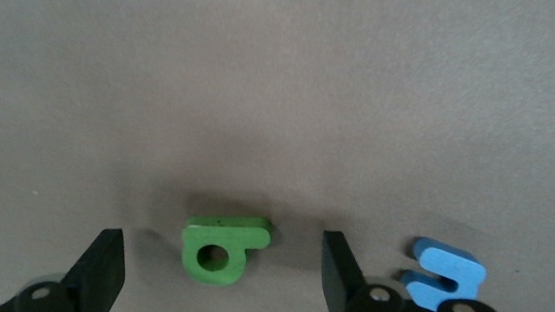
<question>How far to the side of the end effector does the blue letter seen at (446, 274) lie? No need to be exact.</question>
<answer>8 centimetres right</answer>
